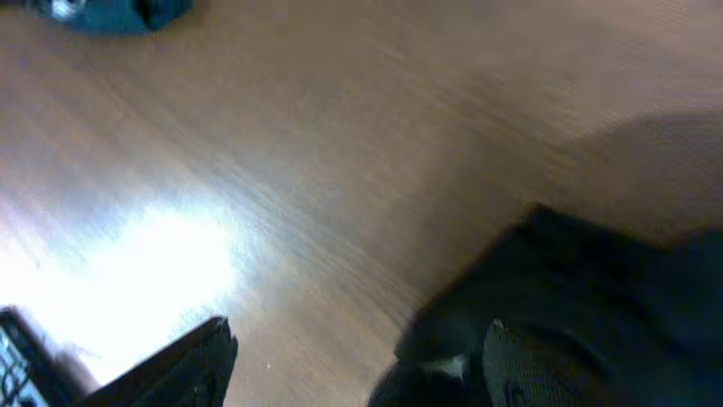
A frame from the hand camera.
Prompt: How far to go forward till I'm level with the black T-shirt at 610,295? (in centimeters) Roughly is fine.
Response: 10

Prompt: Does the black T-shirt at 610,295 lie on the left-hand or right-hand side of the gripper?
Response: right

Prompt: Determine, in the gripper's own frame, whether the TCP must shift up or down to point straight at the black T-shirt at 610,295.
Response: down

